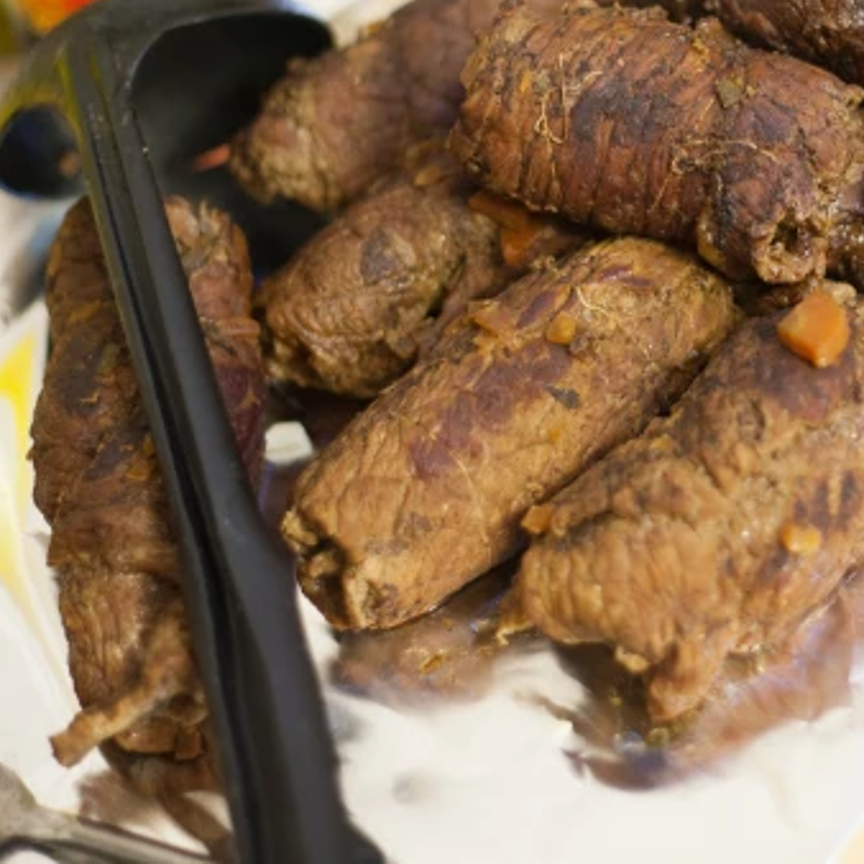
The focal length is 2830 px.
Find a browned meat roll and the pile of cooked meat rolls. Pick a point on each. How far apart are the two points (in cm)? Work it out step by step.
Browned meat roll: at (129, 484), depth ≈ 71.1 cm
Pile of cooked meat rolls: at (609, 282), depth ≈ 72.2 cm
Offset across the image ≈ 13.1 cm
Depth offset = 72.2 - 71.1 = 1.1 cm
Total distance = sqrt(offset across the image^2 + depth offset^2) = sqrt(13.1^2 + 1.1^2) = 13.1 cm
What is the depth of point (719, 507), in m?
0.671
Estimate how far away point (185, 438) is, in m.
0.694
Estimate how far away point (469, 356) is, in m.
0.714
